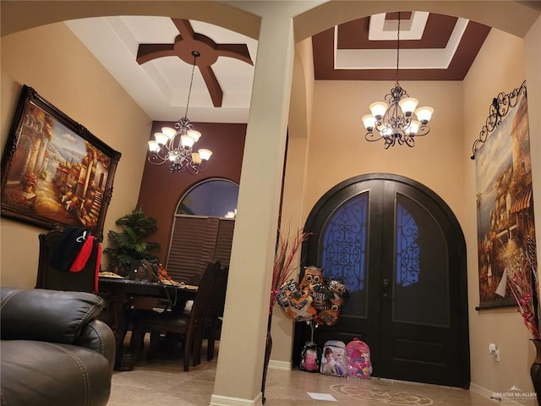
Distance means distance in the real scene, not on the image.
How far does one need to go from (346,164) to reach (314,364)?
2.60 m

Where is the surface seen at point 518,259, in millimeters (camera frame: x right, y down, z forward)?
(2109, 478, 3264)

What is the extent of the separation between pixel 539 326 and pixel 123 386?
3022mm

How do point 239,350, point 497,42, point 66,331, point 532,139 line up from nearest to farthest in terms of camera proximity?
point 66,331, point 239,350, point 532,139, point 497,42

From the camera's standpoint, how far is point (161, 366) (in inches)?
140

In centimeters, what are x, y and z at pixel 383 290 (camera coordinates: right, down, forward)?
(140, 109, 477)

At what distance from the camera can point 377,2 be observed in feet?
9.40

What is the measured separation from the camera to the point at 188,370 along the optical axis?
348cm

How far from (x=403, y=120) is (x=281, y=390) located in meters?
3.05

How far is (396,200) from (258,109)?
10.1ft

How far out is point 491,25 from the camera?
2.99 m

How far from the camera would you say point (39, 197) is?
4.82 metres

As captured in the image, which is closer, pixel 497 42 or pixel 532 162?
pixel 532 162

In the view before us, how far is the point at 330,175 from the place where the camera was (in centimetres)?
529

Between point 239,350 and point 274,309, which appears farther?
point 274,309

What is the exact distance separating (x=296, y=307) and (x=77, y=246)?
7.66 ft

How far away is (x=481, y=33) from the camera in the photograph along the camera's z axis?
178 inches

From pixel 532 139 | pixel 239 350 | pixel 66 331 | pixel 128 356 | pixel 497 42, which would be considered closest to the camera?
pixel 66 331

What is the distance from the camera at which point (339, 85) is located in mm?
5672

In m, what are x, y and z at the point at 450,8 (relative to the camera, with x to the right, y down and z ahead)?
(1.38, -1.48, 2.93)

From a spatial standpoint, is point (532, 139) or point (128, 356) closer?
point (532, 139)

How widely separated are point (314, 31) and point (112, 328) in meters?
2.92

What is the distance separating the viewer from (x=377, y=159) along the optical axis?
17.2 feet
